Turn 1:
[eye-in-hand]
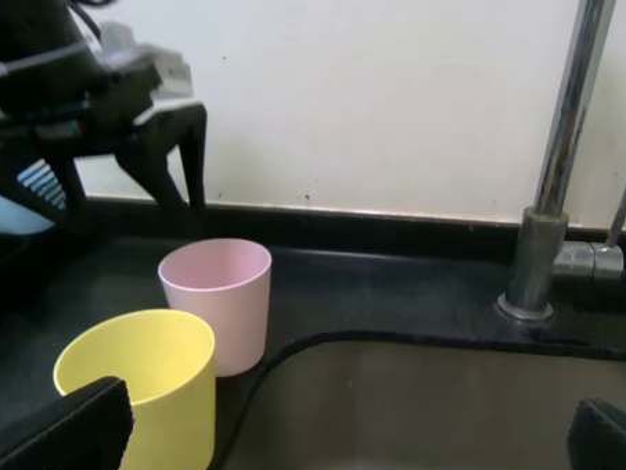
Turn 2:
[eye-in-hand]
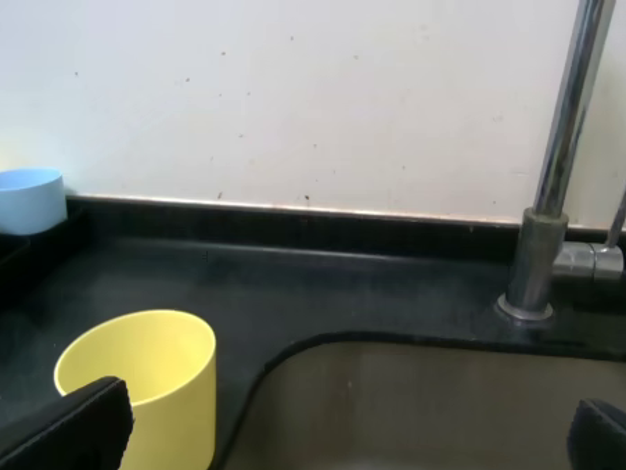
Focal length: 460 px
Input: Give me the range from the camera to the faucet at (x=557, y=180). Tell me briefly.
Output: Roughly 14.1 inches.
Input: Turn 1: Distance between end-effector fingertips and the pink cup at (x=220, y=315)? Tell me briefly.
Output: It measures 8.4 inches.
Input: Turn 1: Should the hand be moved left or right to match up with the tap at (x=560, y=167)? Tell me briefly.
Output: Hmm, right.
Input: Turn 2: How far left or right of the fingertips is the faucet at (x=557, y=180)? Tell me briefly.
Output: That's 6.2 inches to the right.
